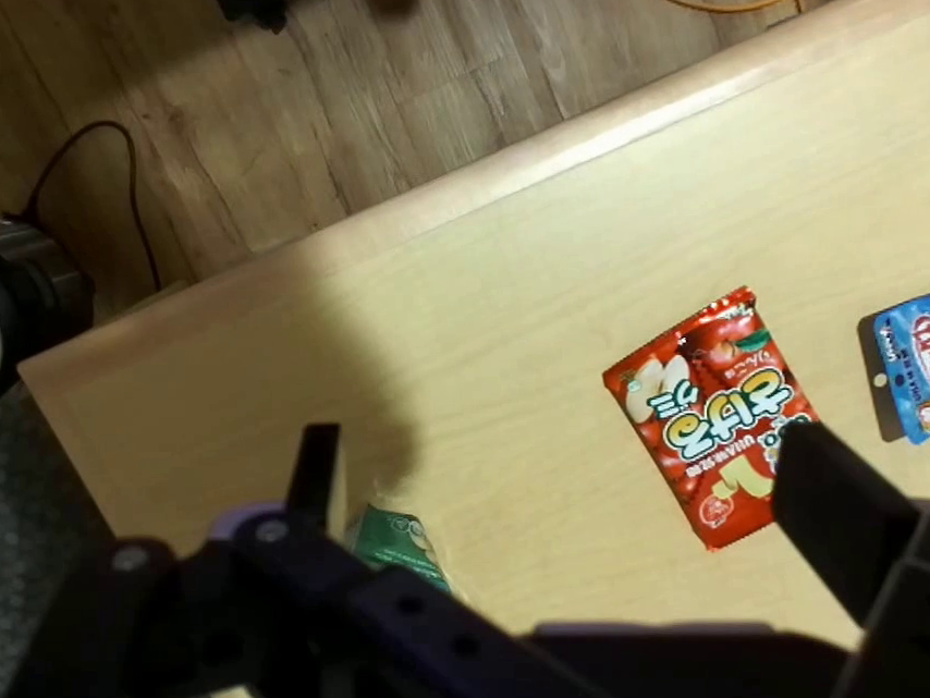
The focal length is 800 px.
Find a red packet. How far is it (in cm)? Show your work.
Pixel: (704, 388)
Edges: (656, 464), (794, 380)
Span in the image = √((794 − 656)² + (464 − 380)²) = 162 px
Actual span ≈ 9.5 cm
Distance = focal length × actual span ÷ span in the image = 800 × 9.5 ÷ 162 = 46.9 cm
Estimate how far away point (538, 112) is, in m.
1.167
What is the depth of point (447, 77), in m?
1.154
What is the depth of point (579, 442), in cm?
50.7
